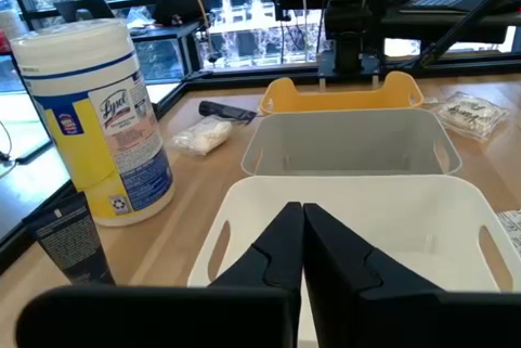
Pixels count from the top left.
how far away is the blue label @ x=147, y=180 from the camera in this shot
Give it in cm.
39.4 centimeters

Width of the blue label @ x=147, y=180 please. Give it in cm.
5.9 centimeters

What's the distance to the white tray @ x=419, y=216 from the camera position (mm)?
289 millimeters

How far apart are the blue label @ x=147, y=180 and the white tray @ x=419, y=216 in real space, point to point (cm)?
28.2 centimeters

